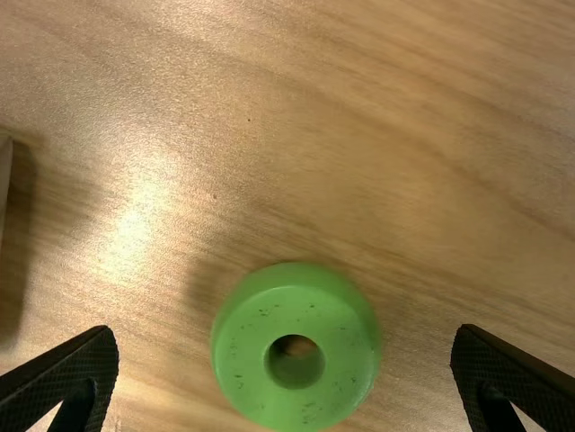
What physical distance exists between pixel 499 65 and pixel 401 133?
0.035 metres

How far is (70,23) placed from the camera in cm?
10.9

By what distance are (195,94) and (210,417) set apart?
11.5cm

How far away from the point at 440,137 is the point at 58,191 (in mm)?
127

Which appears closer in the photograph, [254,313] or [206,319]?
[254,313]

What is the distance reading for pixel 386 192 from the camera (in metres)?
0.113

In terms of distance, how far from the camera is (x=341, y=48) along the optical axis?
0.106 metres

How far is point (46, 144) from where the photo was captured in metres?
0.115

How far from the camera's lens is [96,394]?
86 millimetres

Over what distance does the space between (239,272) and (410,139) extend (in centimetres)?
7.0

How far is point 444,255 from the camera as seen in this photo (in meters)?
0.115

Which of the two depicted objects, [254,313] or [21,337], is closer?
[254,313]

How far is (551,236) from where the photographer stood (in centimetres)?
11.2

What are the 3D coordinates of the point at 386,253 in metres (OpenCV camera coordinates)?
(0.035, 0.012, 0.116)

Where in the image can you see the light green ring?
[243, 352]

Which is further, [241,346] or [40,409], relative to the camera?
[241,346]

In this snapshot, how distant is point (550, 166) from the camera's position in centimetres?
10.9

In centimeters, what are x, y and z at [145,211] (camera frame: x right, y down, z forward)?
(-4.6, -0.2, 11.7)
